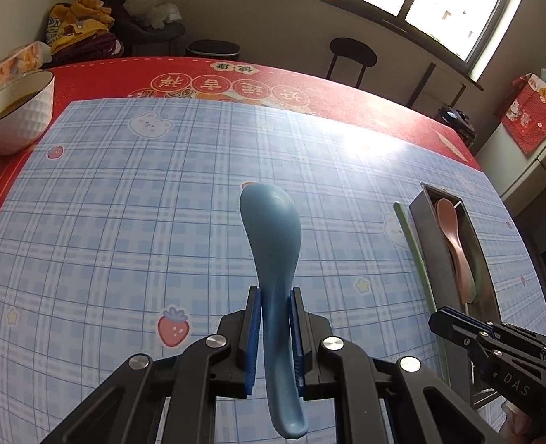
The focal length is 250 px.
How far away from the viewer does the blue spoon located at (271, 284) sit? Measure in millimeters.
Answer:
123 millimeters.
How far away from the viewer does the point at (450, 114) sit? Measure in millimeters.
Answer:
1064 millimeters.
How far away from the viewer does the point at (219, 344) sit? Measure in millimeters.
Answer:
76 millimeters.
